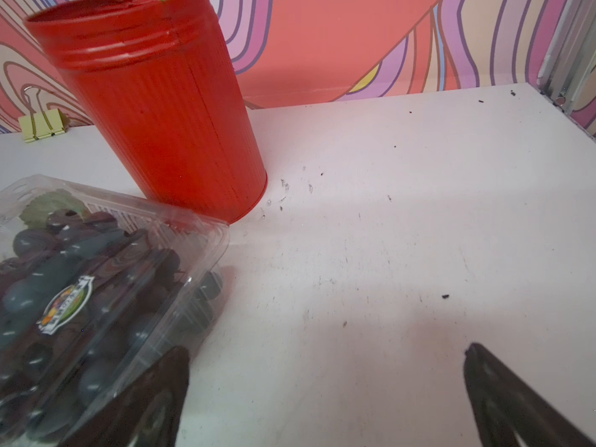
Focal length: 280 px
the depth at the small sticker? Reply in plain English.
The camera is 13.1 cm from the small sticker.
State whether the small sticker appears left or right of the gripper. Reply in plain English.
It's left for the small sticker.
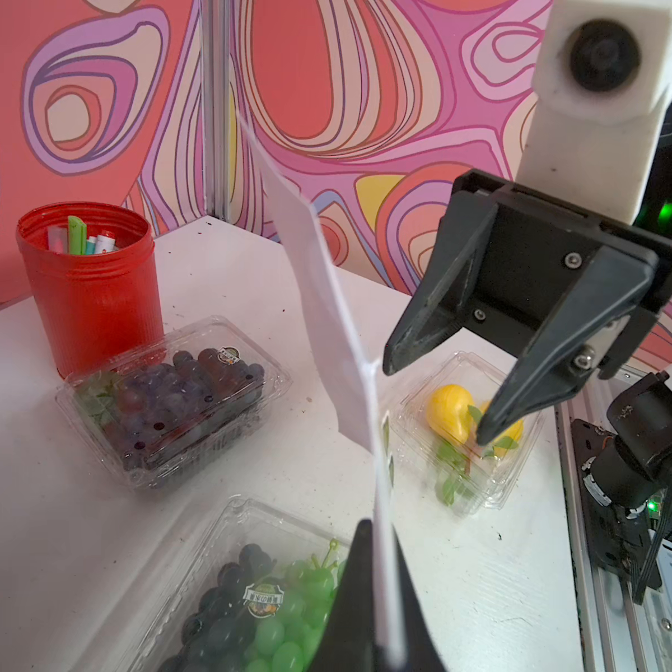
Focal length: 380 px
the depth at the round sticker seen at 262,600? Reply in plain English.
The camera is 24.1 cm from the round sticker seen at 262,600.
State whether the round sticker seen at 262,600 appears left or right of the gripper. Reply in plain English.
It's left for the round sticker seen at 262,600.
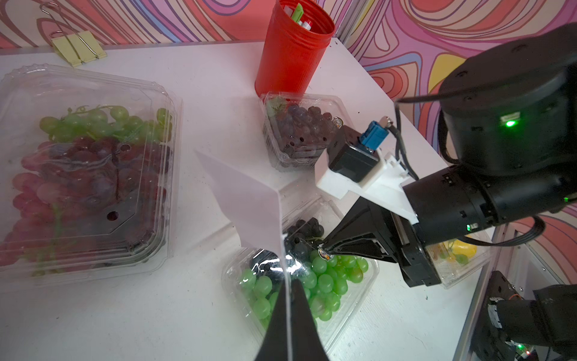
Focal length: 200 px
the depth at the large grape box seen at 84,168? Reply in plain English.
The camera is 19.7 cm from the large grape box seen at 84,168.
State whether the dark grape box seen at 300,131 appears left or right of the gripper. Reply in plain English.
It's right for the dark grape box seen at 300,131.
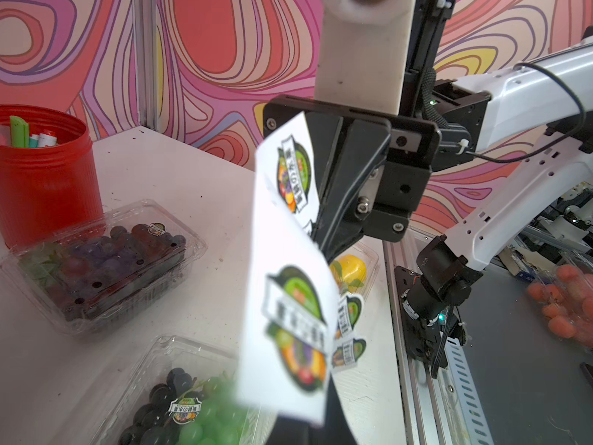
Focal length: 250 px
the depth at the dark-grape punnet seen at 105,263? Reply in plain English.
The camera is 28.7 cm from the dark-grape punnet seen at 105,263.
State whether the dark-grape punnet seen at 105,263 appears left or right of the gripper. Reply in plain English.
It's left for the dark-grape punnet seen at 105,263.
